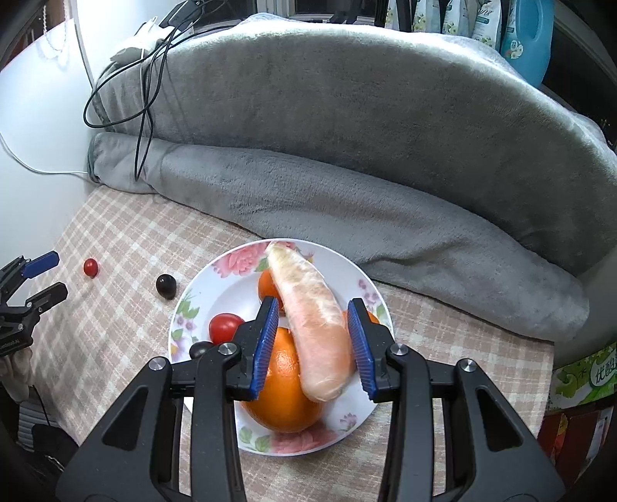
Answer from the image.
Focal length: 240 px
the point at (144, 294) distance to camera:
8.7 inches
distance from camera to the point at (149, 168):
10.8 inches
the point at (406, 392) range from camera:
2.2 inches
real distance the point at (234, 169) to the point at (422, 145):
7.0 inches
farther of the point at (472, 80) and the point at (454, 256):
the point at (454, 256)
